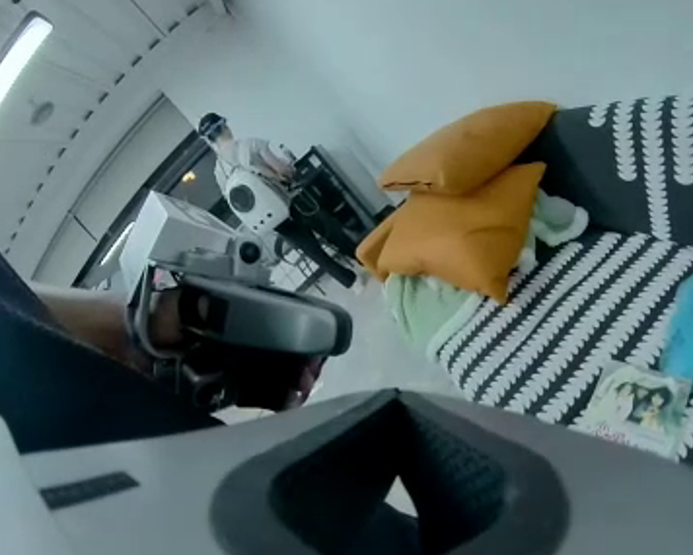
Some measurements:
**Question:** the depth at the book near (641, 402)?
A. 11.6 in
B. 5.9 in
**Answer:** A.

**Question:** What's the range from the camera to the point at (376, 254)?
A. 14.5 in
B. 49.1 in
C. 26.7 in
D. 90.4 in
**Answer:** B.

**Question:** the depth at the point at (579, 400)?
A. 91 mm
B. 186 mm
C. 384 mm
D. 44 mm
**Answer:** C.

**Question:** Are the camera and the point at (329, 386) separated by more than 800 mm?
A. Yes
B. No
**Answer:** A.

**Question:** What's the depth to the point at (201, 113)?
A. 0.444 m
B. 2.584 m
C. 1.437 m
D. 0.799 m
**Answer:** B.

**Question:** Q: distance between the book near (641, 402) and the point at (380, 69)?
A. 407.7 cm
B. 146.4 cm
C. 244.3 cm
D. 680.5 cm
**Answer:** B.

